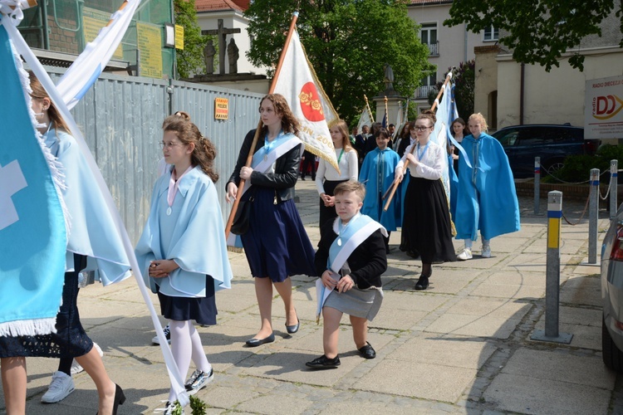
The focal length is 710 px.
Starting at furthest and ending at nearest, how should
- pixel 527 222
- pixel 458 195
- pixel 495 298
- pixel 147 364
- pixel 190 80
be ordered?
pixel 190 80 > pixel 527 222 > pixel 458 195 > pixel 495 298 > pixel 147 364

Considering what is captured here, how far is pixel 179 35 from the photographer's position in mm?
12828

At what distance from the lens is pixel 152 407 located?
13.6 feet

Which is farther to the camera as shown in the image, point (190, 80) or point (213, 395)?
point (190, 80)

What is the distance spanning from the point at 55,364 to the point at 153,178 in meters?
4.22

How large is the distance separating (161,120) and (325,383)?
5443 millimetres

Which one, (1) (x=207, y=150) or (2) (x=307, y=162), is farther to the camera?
(2) (x=307, y=162)

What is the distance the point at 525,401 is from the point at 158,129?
6.17 m

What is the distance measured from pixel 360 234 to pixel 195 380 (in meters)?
1.41

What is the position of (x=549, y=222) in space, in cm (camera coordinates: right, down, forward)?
(176, 11, 526)

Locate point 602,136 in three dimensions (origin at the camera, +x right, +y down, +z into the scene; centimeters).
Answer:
(563, -137, 1378)

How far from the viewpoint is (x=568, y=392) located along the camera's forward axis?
14.1 feet

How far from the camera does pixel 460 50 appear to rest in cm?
4981

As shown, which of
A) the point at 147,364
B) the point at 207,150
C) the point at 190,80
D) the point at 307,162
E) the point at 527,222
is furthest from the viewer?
the point at 190,80

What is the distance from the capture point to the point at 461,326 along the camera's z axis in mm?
5887

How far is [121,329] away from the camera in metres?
5.93

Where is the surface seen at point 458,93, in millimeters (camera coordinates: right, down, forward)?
(7952, -6195, 38625)

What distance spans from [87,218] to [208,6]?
51.3 m

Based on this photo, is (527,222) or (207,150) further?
(527,222)

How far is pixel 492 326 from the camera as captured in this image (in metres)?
5.86

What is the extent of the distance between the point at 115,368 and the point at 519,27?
14153 mm

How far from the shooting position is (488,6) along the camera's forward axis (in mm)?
16938

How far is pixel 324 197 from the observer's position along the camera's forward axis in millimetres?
6312
